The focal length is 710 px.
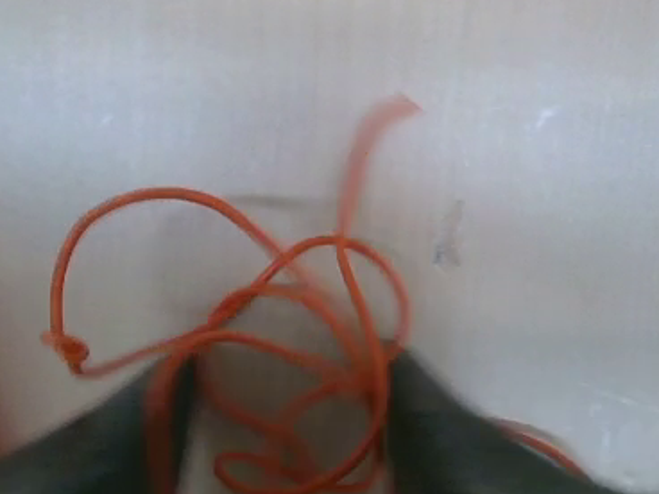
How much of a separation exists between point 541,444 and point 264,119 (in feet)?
0.300

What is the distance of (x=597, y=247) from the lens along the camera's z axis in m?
0.149

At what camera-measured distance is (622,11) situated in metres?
0.144

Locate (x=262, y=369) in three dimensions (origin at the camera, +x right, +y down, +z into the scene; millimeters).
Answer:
(-14, 26, 150)

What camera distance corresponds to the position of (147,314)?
15.0 centimetres

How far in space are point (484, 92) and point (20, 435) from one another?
124mm

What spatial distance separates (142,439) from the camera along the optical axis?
10.3 cm

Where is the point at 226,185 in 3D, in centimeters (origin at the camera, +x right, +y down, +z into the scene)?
(-2.1, -1.3, 14.7)

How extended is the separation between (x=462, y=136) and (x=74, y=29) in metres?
0.082

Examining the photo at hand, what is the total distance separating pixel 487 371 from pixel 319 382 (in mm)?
36

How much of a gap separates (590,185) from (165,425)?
9.7 centimetres

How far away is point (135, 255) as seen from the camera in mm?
148

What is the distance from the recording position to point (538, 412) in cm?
15.3

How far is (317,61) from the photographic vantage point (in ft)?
0.474

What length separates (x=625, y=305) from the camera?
150mm

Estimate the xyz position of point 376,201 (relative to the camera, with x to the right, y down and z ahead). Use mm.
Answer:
(10, -9, 148)

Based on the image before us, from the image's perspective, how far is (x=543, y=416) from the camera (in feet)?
0.502

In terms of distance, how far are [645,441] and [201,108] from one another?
11.9 cm
